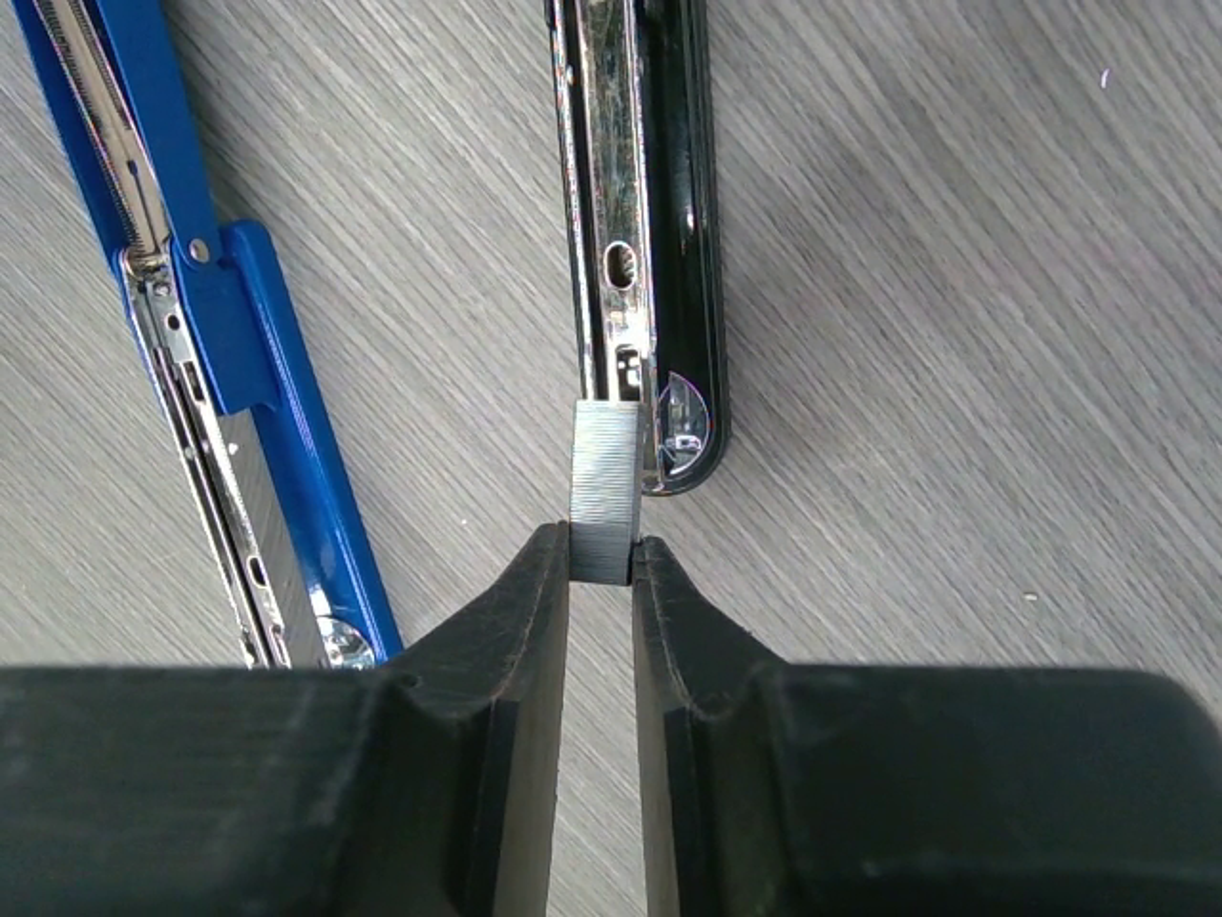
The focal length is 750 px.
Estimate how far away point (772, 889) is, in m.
0.039
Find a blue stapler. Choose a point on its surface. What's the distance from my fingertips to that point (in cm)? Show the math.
Where the fingertips would meet: at (599, 548), depth ~ 14.9 cm
Blue stapler: at (201, 281), depth ~ 18.5 cm
Ahead = object depth - fingertip depth = 18.5 - 14.9 = 3.6 cm
Right of the fingertips ~ -10.0 cm
Down from the fingertips ~ -6.2 cm
Straight-line distance = sqrt(ahead**2 + right**2 + down**2) = sqrt(3.6**2 + (-10.0)**2 + (-6.2)**2) = 12.3 cm
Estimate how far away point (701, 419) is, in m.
0.180
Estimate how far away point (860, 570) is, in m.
0.195
